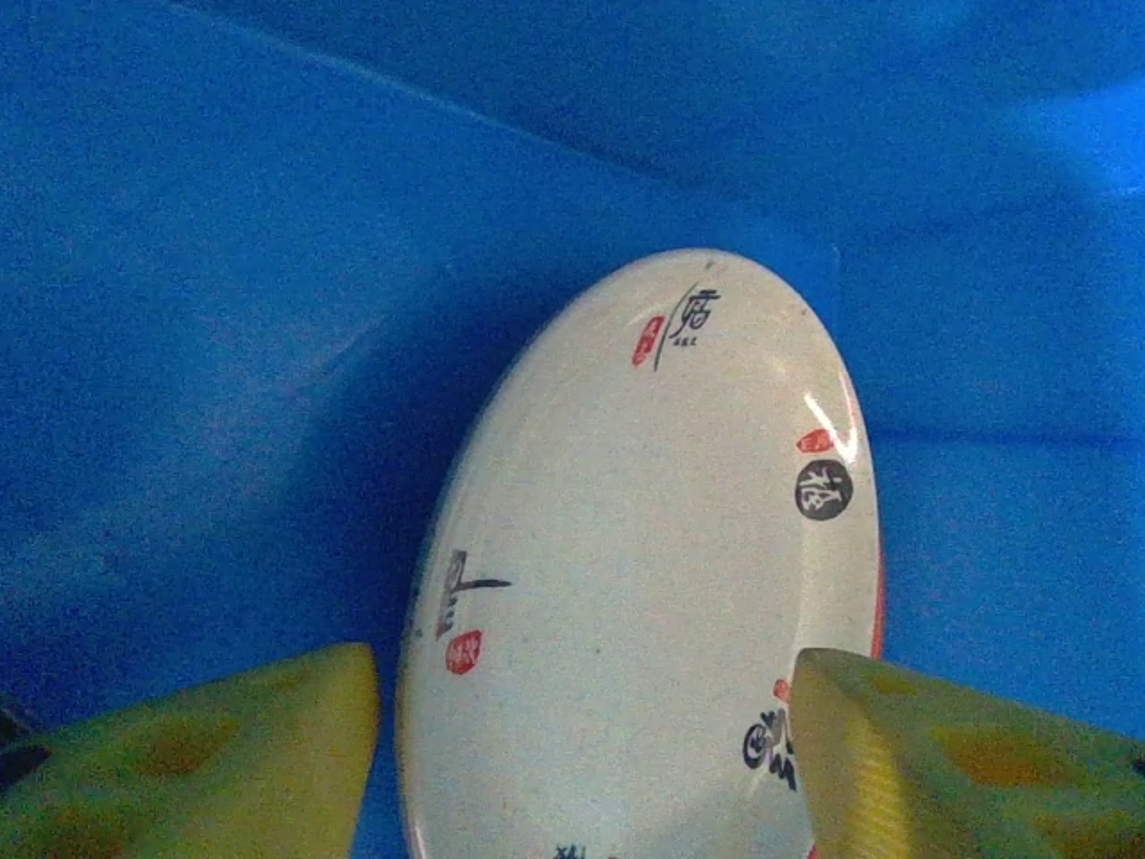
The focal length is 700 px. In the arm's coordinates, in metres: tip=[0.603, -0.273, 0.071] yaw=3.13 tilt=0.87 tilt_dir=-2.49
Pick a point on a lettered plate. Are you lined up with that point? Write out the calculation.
Lettered plate: pixel (644, 539)
Where the gripper would land, going straight down: (466, 639)
Error right in the image ≈ 0.050 m
Error up in the image ≈ 0.012 m
Image right, in the arm's axes = (cos(yaw), sin(yaw)) = (cos(3.13), sin(3.13)) = (-1.000, 0.012)
Image up, in the arm's axes = (-sin(yaw), cos(yaw)) = (-0.012, -1.000)
Move = error right · image right + error up · image up = 0.050 · (-1.000, 0.012) + 0.012 · (-0.012, -1.000) = (-0.050, -0.011) m
New position = tip + move = (0.603, -0.273) + (-0.050, -0.011) = (0.553, -0.284) m
Distance to move = √((-0.050)² + (-0.011)²) = 0.051 m
Lined up (within 0.02 m)? 0.051 ≥ 0.02, so no
